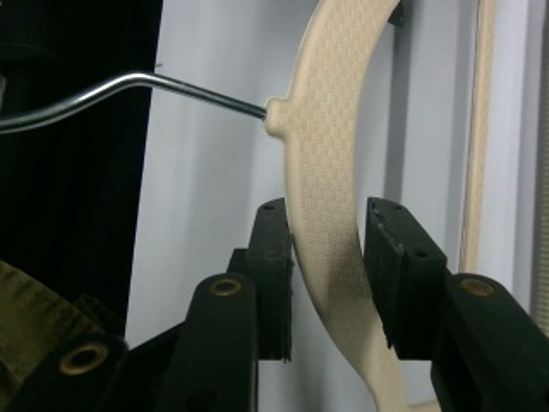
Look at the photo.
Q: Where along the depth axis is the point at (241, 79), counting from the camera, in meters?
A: Roughly 0.14 meters from the viewpoint.
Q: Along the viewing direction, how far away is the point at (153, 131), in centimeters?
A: 14 centimeters.
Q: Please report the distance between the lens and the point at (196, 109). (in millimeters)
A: It's roughly 142 millimeters from the lens.
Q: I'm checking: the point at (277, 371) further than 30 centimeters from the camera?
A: no
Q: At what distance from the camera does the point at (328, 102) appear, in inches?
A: About 3 inches.
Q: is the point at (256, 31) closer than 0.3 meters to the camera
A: yes
